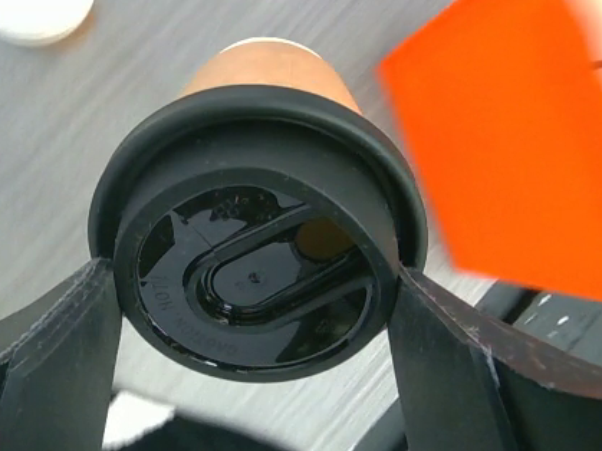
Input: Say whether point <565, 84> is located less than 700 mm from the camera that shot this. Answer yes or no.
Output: Yes.
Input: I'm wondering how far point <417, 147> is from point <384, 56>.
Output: 97 mm.
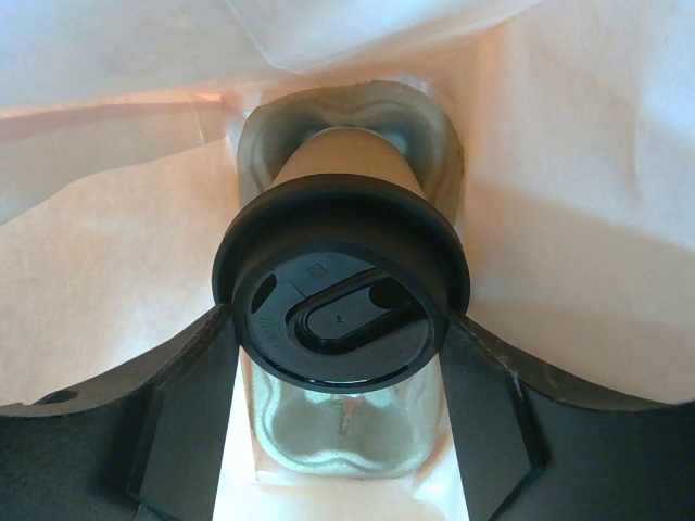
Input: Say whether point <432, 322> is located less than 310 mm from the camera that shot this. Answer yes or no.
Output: Yes.
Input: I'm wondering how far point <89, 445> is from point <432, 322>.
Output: 95 mm.
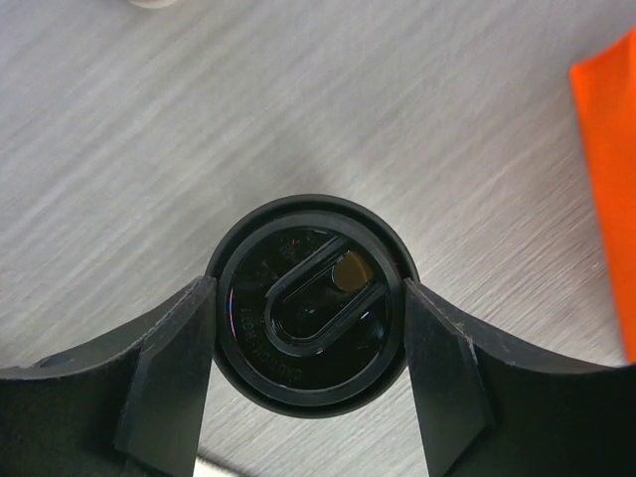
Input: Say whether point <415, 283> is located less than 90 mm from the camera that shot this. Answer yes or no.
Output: No.
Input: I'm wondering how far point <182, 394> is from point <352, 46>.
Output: 236 mm.
